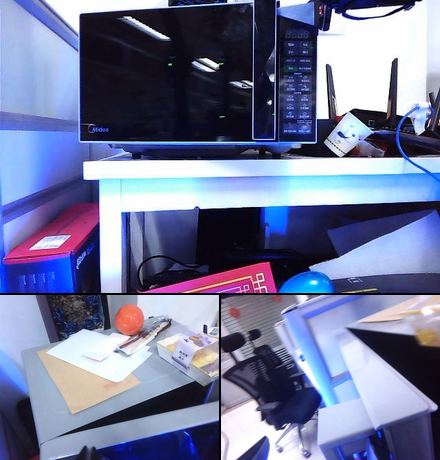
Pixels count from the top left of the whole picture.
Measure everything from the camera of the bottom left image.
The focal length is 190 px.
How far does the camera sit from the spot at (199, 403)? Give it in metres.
Estimated at 0.447 metres.
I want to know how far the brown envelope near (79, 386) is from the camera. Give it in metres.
Roughly 0.364 metres.
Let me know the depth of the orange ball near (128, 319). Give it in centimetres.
It's 46.6 centimetres away.
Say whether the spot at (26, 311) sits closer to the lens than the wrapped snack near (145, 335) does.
no
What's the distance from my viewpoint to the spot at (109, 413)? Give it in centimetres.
Estimated at 31.4 centimetres.
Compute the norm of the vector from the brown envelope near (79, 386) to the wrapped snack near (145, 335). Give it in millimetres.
About 222 millimetres.
